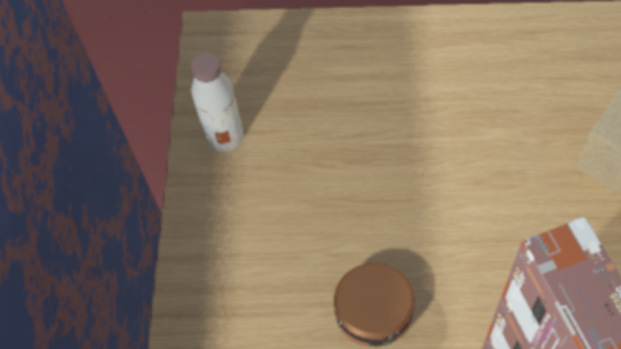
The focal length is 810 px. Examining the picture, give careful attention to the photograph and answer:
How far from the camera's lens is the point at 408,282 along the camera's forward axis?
0.85 m

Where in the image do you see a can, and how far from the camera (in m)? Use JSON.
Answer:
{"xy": [374, 305], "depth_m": 0.838}

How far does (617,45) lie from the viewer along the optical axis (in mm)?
1038

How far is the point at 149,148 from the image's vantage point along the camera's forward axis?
198.8 cm

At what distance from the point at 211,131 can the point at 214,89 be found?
0.07 meters

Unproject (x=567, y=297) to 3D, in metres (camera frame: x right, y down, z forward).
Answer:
(0.188, 0.090, 0.581)

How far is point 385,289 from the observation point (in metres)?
0.85

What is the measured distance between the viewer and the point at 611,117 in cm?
89.2

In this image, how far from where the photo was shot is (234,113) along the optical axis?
0.94 meters

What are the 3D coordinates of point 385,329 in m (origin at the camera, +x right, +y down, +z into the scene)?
(0.076, 0.159, 0.823)

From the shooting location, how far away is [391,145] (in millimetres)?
980

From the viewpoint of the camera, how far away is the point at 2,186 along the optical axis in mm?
904
